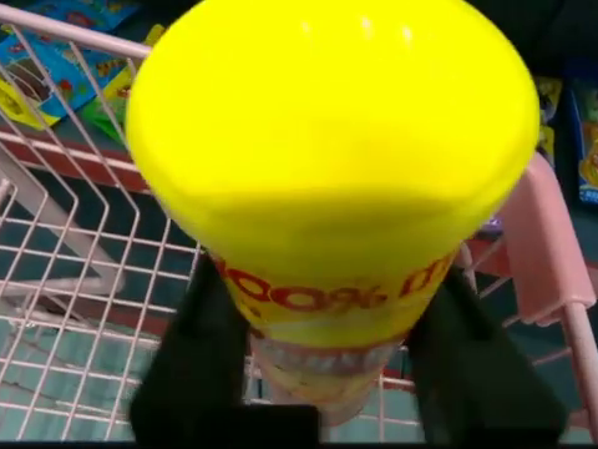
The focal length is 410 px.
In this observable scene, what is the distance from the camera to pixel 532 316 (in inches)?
6.42

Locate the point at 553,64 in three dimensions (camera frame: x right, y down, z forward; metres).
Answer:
(0.339, -0.213, 0.545)

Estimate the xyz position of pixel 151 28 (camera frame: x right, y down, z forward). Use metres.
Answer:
(-0.192, -0.256, 0.526)

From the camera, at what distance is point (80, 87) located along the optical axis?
422 mm

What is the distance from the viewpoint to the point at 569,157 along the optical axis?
18.48 inches

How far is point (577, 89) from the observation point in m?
0.506

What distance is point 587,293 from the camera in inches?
5.89

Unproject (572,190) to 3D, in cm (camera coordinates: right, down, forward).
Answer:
(30.1, -3.7, 44.8)

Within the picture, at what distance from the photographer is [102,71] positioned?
0.448m

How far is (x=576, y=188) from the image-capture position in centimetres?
44.8

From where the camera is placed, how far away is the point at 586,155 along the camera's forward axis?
0.451m

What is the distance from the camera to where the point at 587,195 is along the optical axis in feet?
1.395
